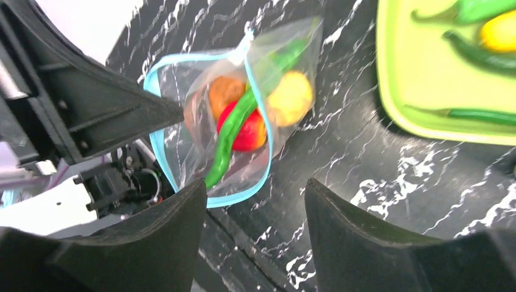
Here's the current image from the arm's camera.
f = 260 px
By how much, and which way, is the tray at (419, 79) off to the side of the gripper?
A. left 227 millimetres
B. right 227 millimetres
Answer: B.
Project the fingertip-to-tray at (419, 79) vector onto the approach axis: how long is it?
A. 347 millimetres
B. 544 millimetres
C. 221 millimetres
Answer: C.
